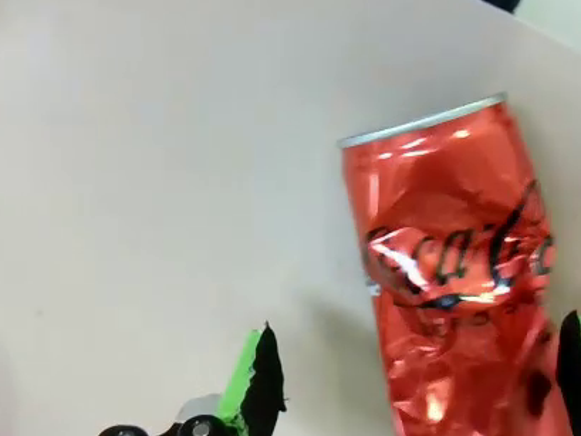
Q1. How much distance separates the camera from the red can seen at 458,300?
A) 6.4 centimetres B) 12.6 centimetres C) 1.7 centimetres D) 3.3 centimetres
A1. B

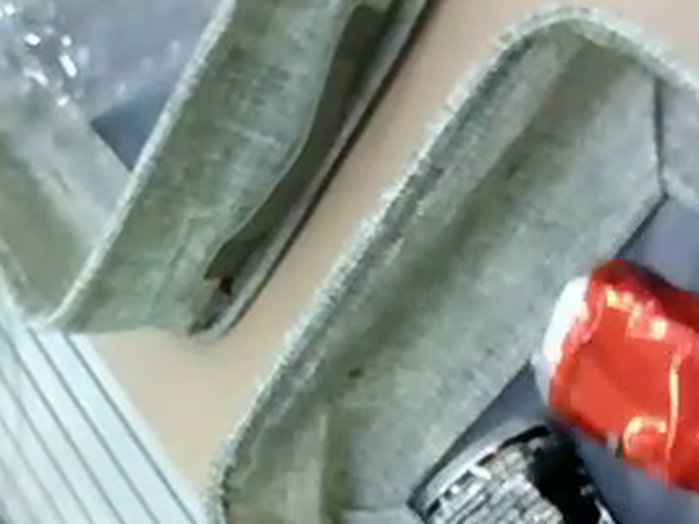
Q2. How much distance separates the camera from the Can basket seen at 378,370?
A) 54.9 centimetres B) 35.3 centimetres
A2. B

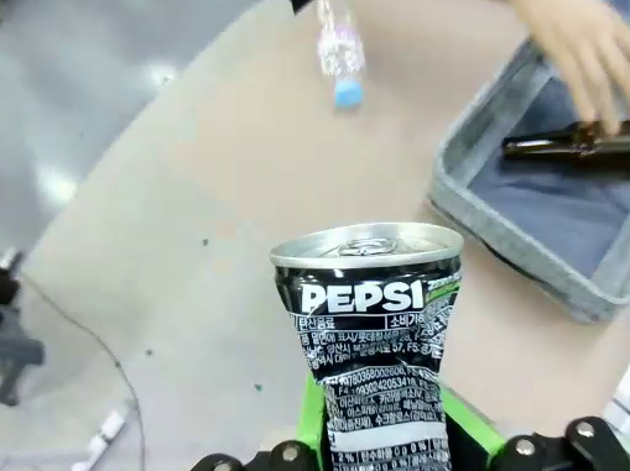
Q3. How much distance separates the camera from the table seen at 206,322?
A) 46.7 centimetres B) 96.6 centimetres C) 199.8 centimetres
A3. A

